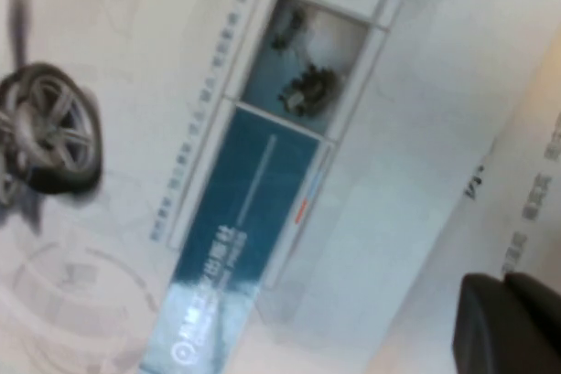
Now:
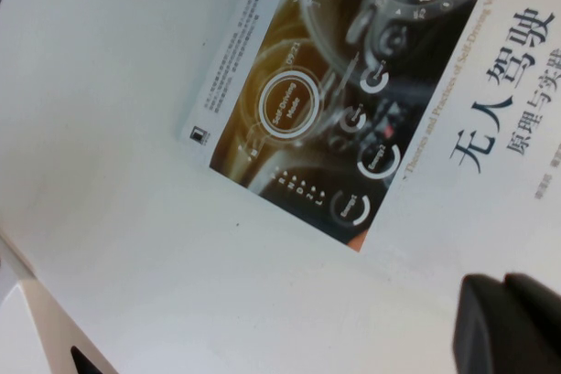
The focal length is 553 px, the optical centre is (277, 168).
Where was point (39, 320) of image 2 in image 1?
out of view
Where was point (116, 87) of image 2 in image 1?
out of view
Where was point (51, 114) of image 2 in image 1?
out of view
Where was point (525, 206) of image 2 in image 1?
hidden
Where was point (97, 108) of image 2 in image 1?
out of view
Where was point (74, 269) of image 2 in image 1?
out of view
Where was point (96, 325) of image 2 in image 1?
out of view
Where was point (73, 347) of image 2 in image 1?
out of view
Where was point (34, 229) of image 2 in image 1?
out of view
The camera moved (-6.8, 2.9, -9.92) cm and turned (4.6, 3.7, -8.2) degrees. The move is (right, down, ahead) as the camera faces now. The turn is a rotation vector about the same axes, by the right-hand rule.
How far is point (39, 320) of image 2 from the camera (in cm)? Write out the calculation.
Same point in image 1: out of view, so can't triangulate
Depth by eye ≈ 41.6 cm
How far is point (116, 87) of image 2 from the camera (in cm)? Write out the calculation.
Same point in image 1: out of view, so can't triangulate
Depth by eye ≈ 40.1 cm
